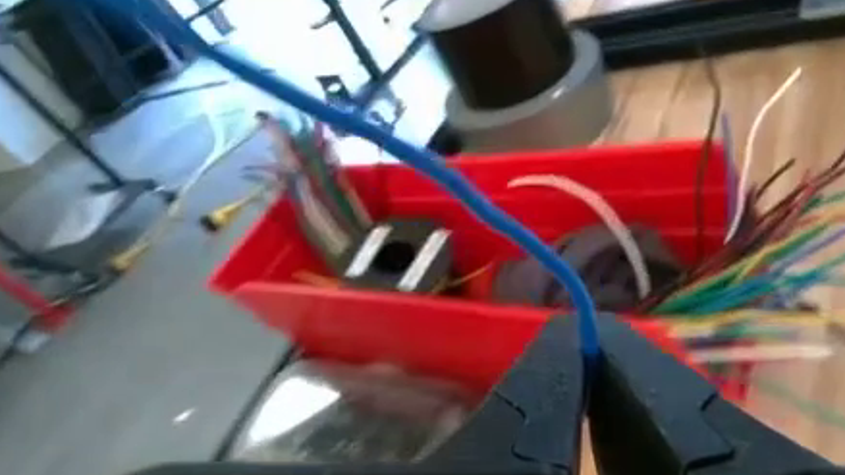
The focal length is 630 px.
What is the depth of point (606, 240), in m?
0.303
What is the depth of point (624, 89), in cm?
53.3
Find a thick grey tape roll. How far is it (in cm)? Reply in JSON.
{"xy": [560, 118], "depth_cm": 47.4}
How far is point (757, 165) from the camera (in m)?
0.406
